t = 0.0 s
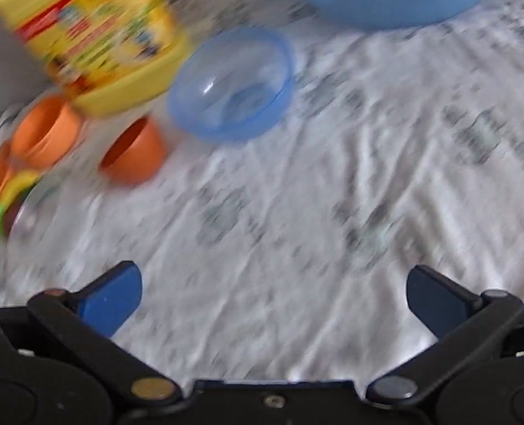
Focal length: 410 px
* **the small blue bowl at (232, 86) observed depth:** 36.5 cm
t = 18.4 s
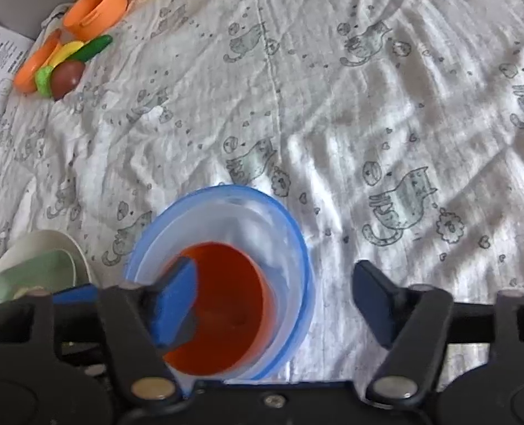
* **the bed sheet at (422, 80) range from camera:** 23.3 cm
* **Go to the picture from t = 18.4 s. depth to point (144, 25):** 42.5 cm
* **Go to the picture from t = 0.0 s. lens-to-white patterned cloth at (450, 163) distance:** 24.6 cm
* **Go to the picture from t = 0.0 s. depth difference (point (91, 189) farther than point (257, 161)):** 6.2 cm
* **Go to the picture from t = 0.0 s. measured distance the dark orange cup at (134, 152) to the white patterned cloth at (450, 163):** 23.4 cm
